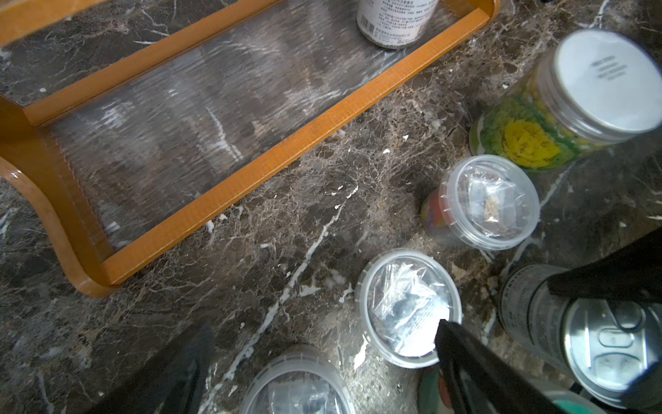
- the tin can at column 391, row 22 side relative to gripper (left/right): right
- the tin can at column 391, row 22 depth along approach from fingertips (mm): 227
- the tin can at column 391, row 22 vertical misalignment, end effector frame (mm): up: 133
